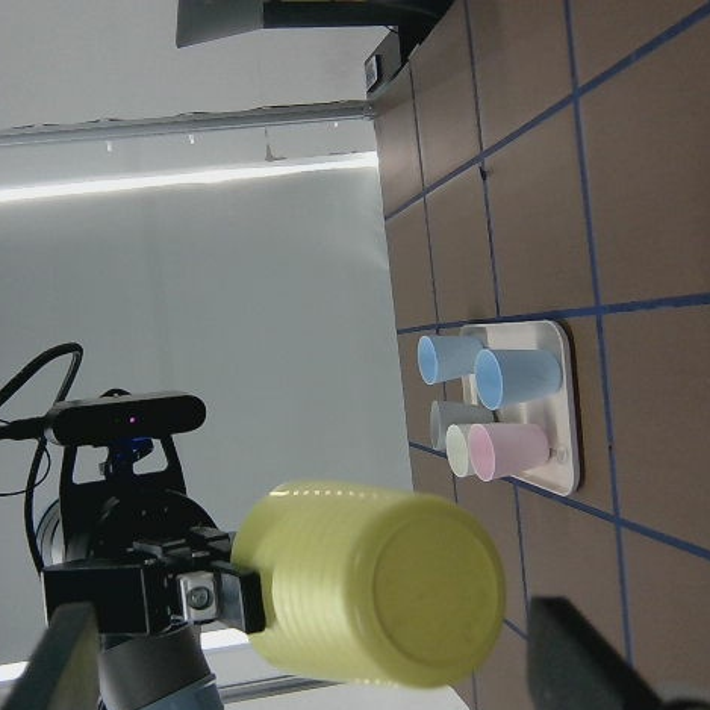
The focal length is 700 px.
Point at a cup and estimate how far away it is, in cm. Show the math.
Pixel: (510, 377)
Endpoints: (476, 379), (560, 379)
Size in the image = 560 - 476 = 84 px
True size ≈ 10.3 cm
Depth = focal length × true size / size in the image = 700 × 10.3 / 84 = 85.8 cm
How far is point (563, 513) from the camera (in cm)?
90.4
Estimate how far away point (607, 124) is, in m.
0.73
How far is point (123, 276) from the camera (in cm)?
235.1
